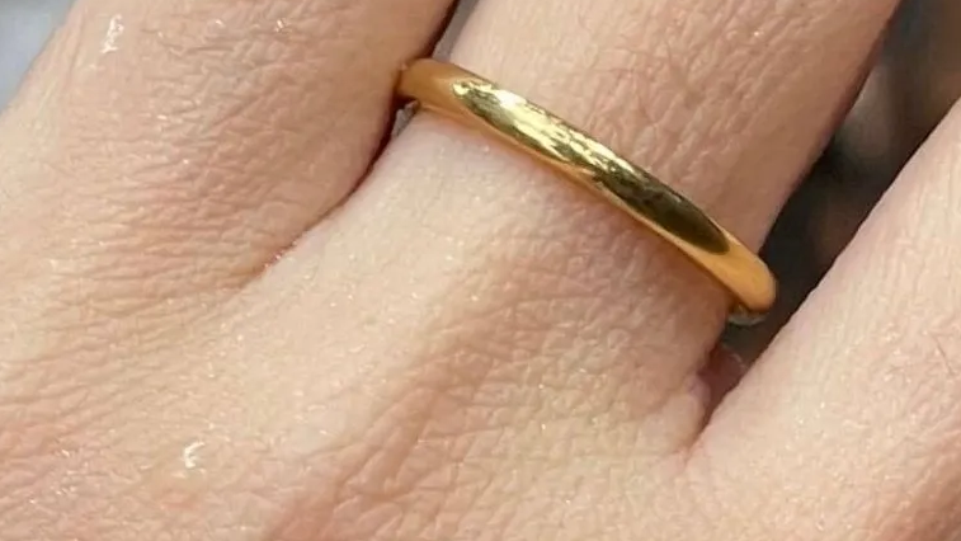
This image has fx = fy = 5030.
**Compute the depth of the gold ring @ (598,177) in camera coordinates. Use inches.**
8.7 in

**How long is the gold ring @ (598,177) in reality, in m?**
0.019 m

